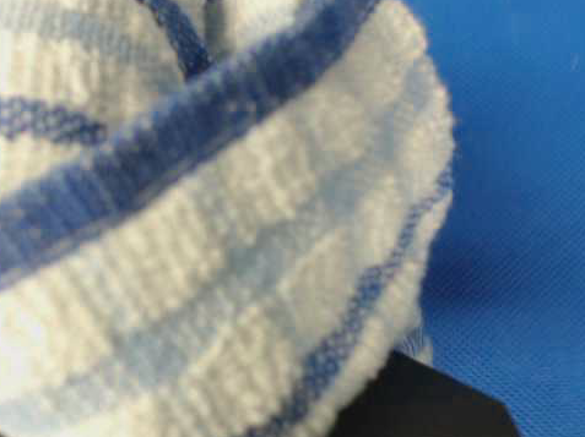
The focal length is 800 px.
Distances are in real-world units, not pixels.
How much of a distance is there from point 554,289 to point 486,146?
0.040 meters

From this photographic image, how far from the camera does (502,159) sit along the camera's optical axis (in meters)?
0.208

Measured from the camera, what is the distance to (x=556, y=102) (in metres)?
0.211

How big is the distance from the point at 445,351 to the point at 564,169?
5.7 cm

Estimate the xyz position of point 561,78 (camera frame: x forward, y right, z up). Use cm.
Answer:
(21.2, 6.9, 3.6)

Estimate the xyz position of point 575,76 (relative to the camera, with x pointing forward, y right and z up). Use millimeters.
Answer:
(212, 73, 37)

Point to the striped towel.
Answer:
[145,235]

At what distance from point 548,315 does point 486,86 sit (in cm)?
6.1

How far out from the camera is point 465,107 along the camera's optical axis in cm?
20.8

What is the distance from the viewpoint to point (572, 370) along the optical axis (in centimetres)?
20.2

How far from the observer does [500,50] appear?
0.693 ft

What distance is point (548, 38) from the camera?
8.37 inches

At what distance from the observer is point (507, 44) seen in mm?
212

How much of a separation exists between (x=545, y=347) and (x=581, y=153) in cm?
5.1

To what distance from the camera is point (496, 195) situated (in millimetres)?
207
